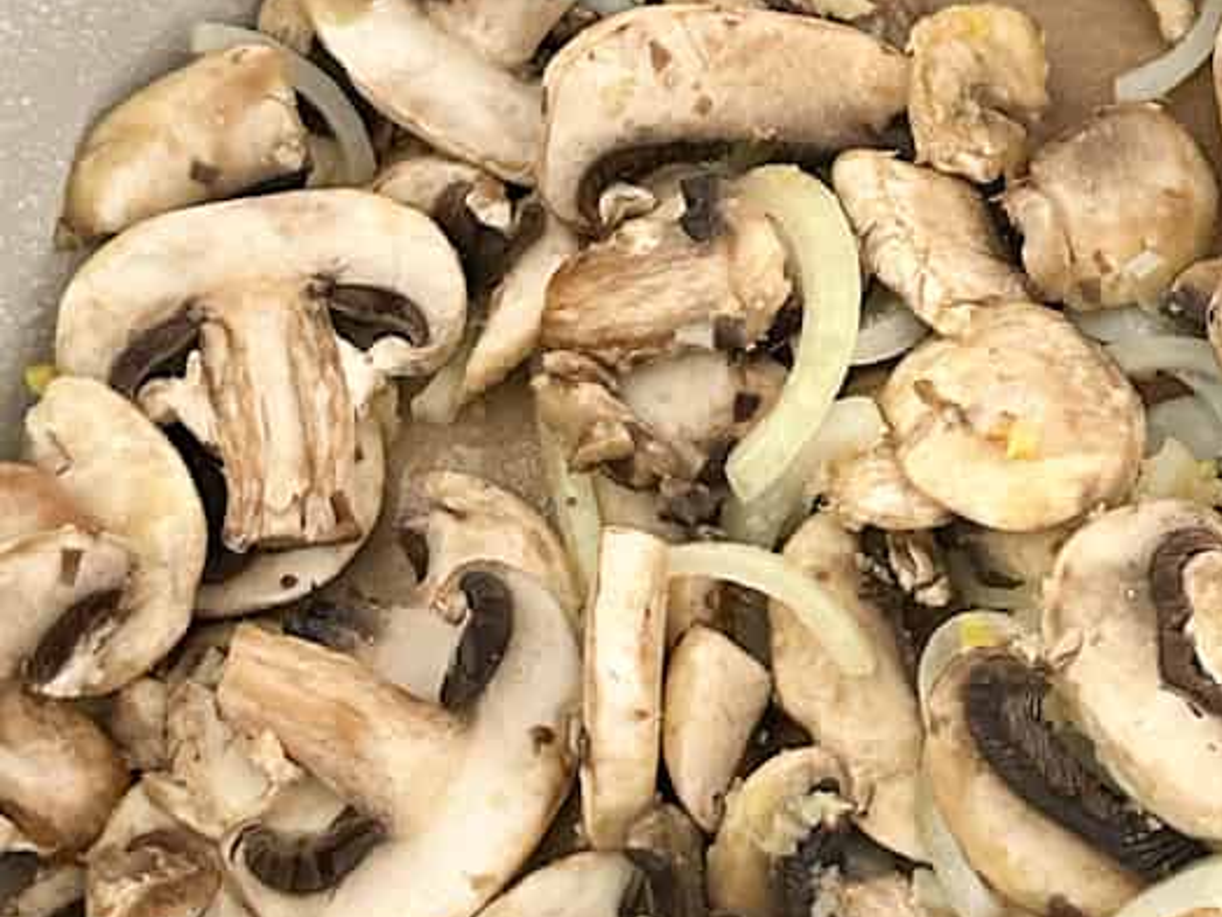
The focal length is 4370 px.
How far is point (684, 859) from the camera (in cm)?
43.8
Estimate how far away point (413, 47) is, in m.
0.473
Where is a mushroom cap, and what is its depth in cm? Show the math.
Pixel: (705, 94)
Opposite edges: (546, 122), (901, 59)
Apparent span = sqrt((901 - 546)^2 + (122 - 59)^2) = 361 px
Real span ≈ 3.9 cm
Distance = focal length * real span / apparent span = 4370 * 3.9 / 361 = 47.2 cm
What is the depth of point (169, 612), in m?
0.445
